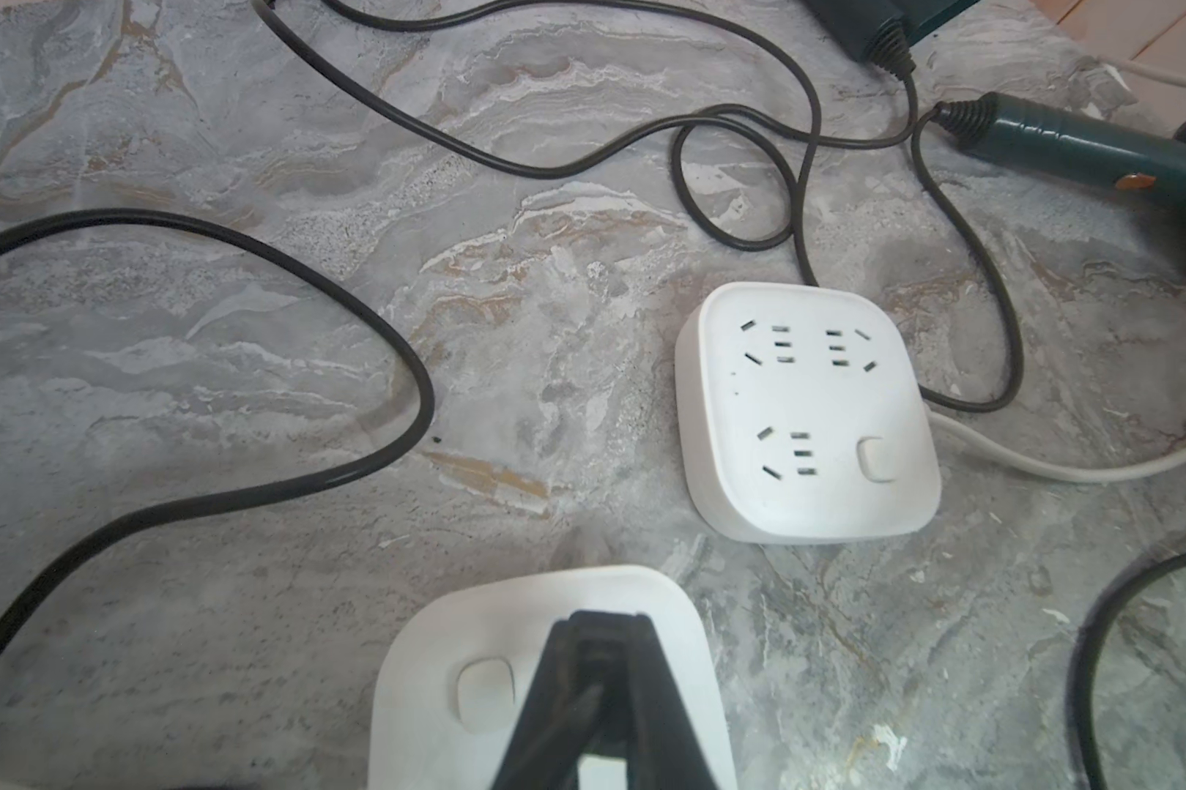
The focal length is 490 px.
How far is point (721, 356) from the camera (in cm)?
18.8
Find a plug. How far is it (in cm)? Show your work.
Position in the image: (802, 416)
Endpoints: (795, 285), (817, 542)
Size in the image = sqrt((817 - 795)^2 + (542 - 285)^2) = 258 px
Real size ≈ 9.7 cm
Distance from the camera = focal length * real size / size in the image = 490 * 9.7 / 258 = 18.4 cm
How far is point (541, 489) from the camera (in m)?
0.18
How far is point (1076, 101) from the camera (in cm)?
37.9
